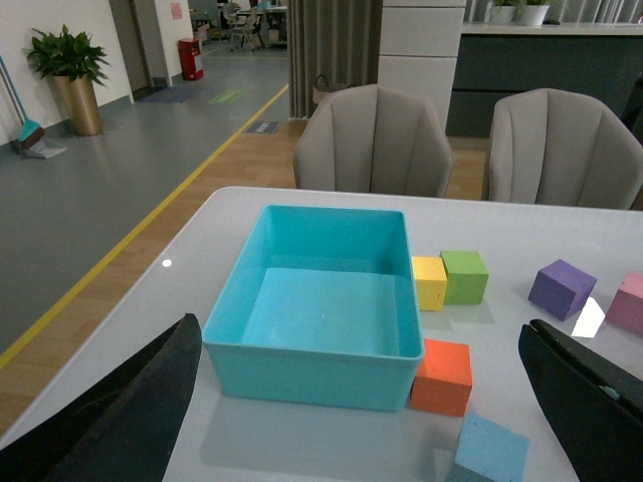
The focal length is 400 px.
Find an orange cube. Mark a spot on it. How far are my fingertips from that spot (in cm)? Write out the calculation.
Where the fingertips would meet: pixel (355, 331), depth ≈ 10.2 cm
Orange cube: pixel (442, 375), depth ≈ 42.5 cm
Ahead = object depth − fingertip depth = 42.5 − 10.2 = 32.3 cm
Right of the fingertips ≈ 12.1 cm
Down from the fingertips ≈ 11.5 cm
Straight-line distance = √(ahead² + right² + down²) = √(32.3² + 12.1² + 11.5²) = 36.4 cm
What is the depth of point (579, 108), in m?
0.99
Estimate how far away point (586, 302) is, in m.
0.62
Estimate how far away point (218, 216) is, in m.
0.88
